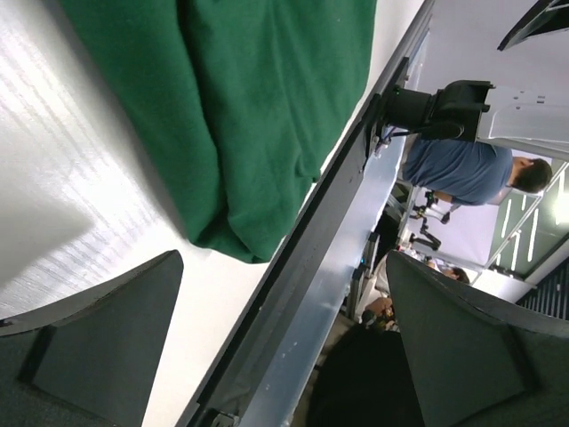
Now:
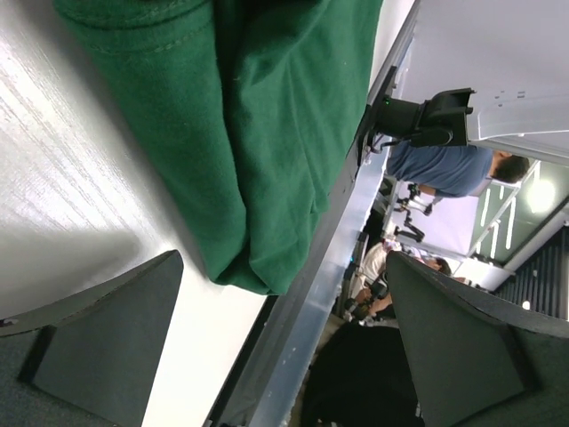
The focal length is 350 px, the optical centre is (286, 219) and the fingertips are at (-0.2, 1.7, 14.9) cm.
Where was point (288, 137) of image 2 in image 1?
[267, 80]
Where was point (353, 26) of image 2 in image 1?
out of view
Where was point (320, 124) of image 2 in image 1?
[310, 83]
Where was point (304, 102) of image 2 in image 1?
[291, 54]
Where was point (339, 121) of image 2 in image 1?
[332, 84]
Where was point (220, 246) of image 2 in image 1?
[192, 195]
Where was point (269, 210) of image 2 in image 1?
[242, 153]
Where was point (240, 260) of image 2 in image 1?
[219, 218]
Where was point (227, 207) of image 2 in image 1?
[190, 140]
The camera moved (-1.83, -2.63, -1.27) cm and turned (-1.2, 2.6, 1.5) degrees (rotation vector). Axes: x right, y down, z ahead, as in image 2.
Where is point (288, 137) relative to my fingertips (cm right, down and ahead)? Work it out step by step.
Same point in image 1: (267, 80)
Lens distortion: small
Without the rotation = (267, 80) rotated by (1.2, -2.6, -1.5) degrees = (247, 72)
Parallax in y = 72 - 137 = -65 px
Pixels from centre = 72 - 219 = -147 px
Depth = (focal length · move down - pixels from centre · move ahead) / parallax = (350 · (-2.63) - (-147) · (-1.27)) / (-65) = (-920.5 - 186.69) / (-65) = -1107.19 / (-65) = 17.0 cm
Right of the camera = (x - centre x) · depth / focal length = (288 - 286) · 17.0 / 350 = 0.1 cm
Down from the camera = (y - centre y) · depth / focal length = (137 - 219) · 17.0 / 350 = -4.0 cm
Offset = (right, down, depth) - fingertips = (0.1, -4.0, 17.0) - (-0.2, 1.7, 14.9) = (0.3, -5.7, 2.1) cm
Would closing now pinch that exact spot? no
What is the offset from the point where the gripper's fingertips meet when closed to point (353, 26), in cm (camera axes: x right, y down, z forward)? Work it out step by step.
Same point in image 1: out of view, so can't triangulate
Estimated depth ≈ 22.6 cm
Right of the camera ≈ 4.4 cm
Down from the camera ≈ -12.6 cm
Offset = (right, down, depth) - fingertips = (4.4, -12.6, 22.6) - (-0.2, 1.7, 14.9) = (4.6, -14.3, 7.7) cm
Would closing now pinch that exact spot? no
